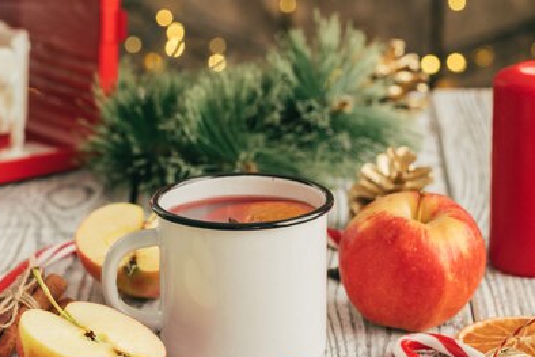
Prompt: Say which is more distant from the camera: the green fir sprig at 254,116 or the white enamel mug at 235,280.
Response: It would be the green fir sprig.

